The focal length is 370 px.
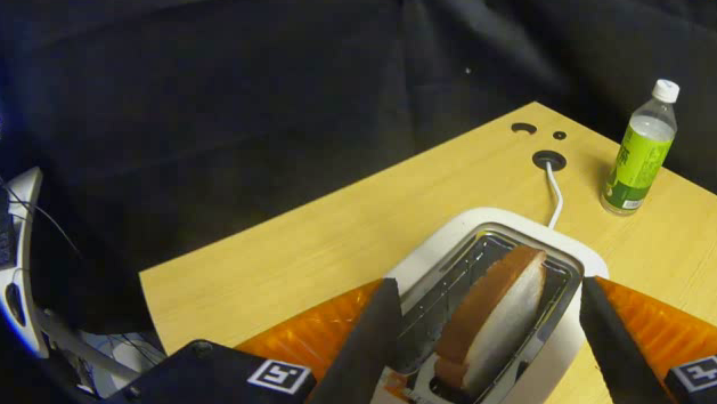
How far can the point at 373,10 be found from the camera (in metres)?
0.69

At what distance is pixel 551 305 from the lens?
0.19 meters

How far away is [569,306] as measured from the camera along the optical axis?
0.19 m

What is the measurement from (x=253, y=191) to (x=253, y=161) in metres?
0.08

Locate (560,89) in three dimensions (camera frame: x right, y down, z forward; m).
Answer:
(0.396, -0.255, 0.633)

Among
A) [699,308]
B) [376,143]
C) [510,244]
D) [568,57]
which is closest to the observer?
[510,244]

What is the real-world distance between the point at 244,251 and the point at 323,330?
0.37 m

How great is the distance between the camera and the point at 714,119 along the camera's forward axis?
37.1cm

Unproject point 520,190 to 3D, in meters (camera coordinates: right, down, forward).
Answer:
(0.224, -0.016, 0.488)

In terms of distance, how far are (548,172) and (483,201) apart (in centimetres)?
11.9

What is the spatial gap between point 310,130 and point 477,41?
43.5 centimetres

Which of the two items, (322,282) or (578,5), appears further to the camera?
(578,5)

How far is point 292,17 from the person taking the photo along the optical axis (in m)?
0.63

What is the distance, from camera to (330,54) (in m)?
0.71

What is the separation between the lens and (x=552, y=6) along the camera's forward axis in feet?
1.74

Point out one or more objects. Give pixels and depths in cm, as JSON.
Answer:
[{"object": "green-labelled bottle", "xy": [640, 156], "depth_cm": 35.1}]

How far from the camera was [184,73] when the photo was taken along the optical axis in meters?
0.60

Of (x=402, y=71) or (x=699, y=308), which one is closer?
(x=699, y=308)
